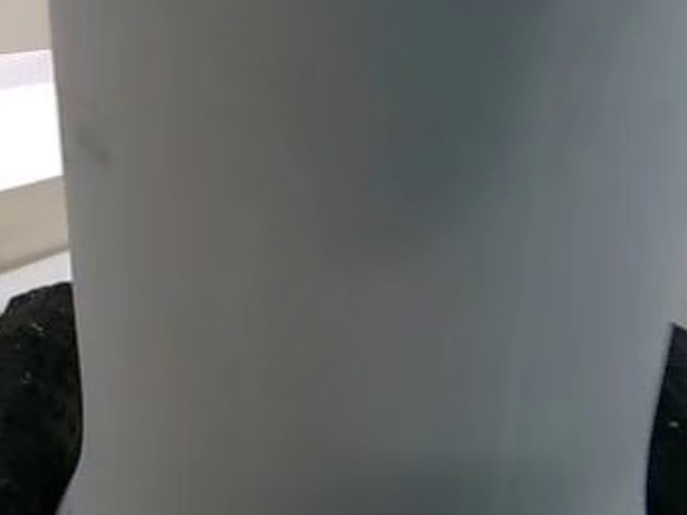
Question: Tell me if pixel (x=448, y=156) is nearer to the camera than 9 centimeters.
Answer: Yes

Question: Tell me if pixel (x=84, y=300) is nearer to the camera than 2 centimeters.
Answer: No

Question: Tell me if pixel (x=10, y=332) is nearer to the camera than 3.2 centimeters.
Answer: No

Question: Tell me if pixel (x=24, y=450) is nearer to the camera than 4 centimeters.
Answer: No

Question: Tell me if pixel (x=122, y=146) is nearer to the camera than 3 centimeters.
Answer: No

Question: Tell me if pixel (x=34, y=512) is nearer to the camera than 2 centimeters.
Answer: No

Question: What's the camera's distance to pixel (x=310, y=236)?
Answer: Approx. 5.7 centimeters

